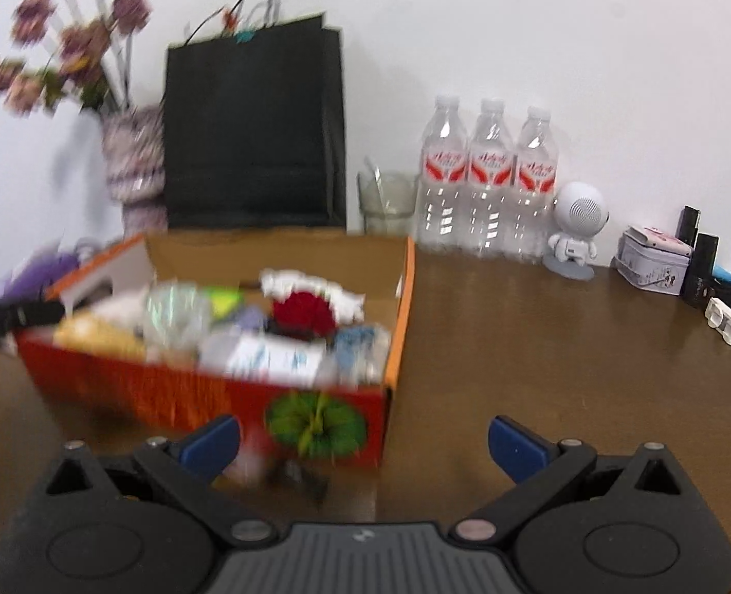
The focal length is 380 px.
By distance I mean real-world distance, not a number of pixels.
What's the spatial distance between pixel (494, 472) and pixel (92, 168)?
0.888 meters

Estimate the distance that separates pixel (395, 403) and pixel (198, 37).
0.616 meters

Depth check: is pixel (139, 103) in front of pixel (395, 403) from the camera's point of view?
no

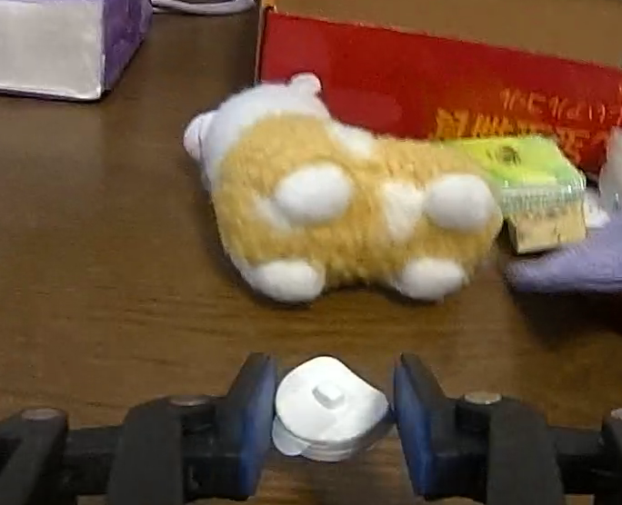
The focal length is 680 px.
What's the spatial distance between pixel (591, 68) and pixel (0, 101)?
0.322 meters

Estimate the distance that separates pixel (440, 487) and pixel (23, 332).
0.163 meters

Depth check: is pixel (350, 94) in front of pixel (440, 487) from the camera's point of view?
no

